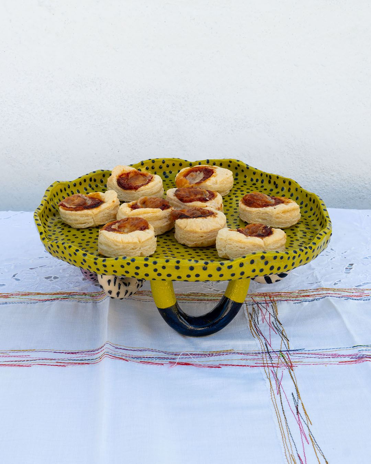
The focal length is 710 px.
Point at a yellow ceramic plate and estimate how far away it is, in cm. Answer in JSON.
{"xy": [173, 251], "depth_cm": 72.0}
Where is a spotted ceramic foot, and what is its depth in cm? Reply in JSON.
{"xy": [119, 286], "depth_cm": 74.6}
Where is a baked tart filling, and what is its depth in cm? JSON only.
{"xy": [126, 225], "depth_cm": 72.5}
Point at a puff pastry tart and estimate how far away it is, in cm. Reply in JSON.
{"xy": [249, 240], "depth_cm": 69.2}
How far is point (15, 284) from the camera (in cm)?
84.3
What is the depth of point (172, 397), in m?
0.664
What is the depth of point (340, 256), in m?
0.923
